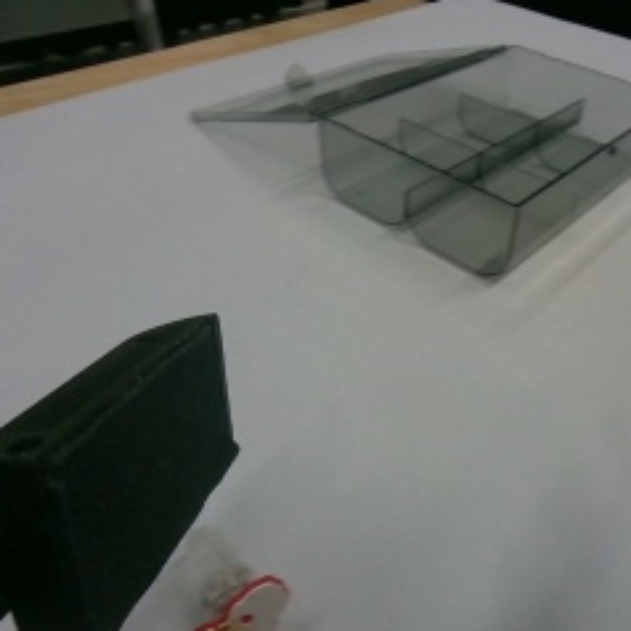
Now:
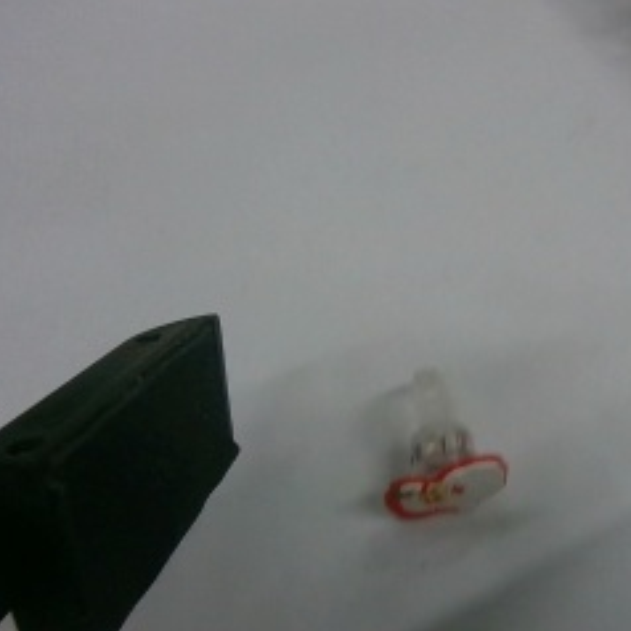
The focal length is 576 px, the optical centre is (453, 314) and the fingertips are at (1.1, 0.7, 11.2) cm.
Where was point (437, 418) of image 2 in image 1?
[216, 567]
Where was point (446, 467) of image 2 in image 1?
[228, 604]
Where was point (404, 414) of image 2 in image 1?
[189, 576]
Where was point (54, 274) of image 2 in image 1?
out of view
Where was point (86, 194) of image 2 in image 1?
out of view
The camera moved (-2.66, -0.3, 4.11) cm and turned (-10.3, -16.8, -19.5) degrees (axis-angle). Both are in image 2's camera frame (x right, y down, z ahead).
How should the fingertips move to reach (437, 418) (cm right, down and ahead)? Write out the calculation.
In image 1: (216, 567)
Lens distortion: small
With the camera's turn undone = (216, 567) rotated by (10.3, 16.8, 19.5) degrees = (357, 384)
Shift in x = 357 − 437 = -80 px
Pixels from centre = 357 − 453 = -96 px
Depth = (focal length × move right − pixels from centre × move ahead) / shift = (576 × (-2.66) − (-96) × 4.11) / (-80) = (-1532.16 − (-394.56)) / (-80) = -1137.6 / (-80) = 14.2 cm
Right of the camera = (x − centre x) × depth / focal length = (437 − 453) × 14.2 / 576 = -0.4 cm
Down from the camera = (y − centre y) × depth / focal length = (418 − 314) × 14.2 / 576 = 2.6 cm
From the fingertips = (right, down, depth) − fingertips = (-0.4, 2.6, 14.2) − (1.1, 0.7, 11.2) = (-1.5, 1.9, 3.0) cm
Between the fingers? no
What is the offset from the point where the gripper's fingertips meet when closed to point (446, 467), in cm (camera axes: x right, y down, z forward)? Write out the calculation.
In image 1: (228, 604)
Lens distortion: small
With the camera's turn undone = (228, 604) rotated by (10.3, 16.8, 19.5) degrees = (357, 417)
Shift in x = 357 − 446 = -89 px
Pixels from centre = 357 − 453 = -96 px
Depth = (focal length × move right − pixels from centre × move ahead) / shift = (576 × (-2.66) − (-96) × 4.11) / (-89) = (-1532.16 − (-394.56)) / (-89) = -1137.6 / (-89) = 12.8 cm
Right of the camera = (x − centre x) × depth / focal length = (446 − 453) × 12.8 / 576 = -0.2 cm
Down from the camera = (y − centre y) × depth / focal length = (467 − 314) × 12.8 / 576 = 3.4 cm
From the fingertips = (right, down, depth) − fingertips = (-0.2, 3.4, 12.8) − (1.1, 0.7, 11.2) = (-1.3, 2.7, 1.6) cm
Between the fingers? no
